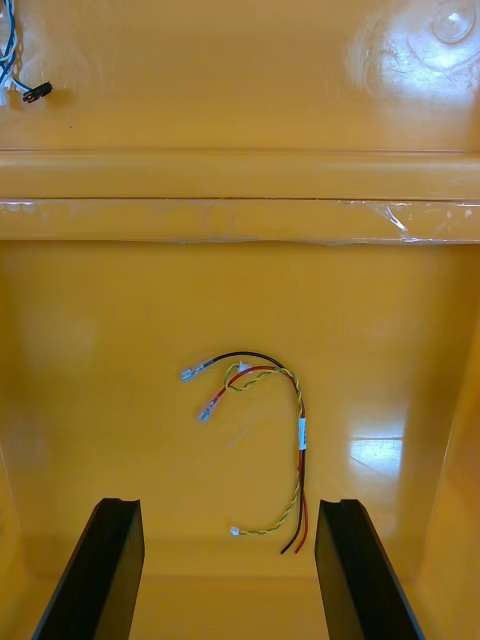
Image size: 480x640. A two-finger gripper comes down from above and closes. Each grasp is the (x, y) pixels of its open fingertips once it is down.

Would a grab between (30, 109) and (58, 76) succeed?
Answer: No

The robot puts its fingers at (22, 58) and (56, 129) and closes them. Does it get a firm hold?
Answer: Yes

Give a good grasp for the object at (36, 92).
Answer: [[24, 65], [53, 122]]

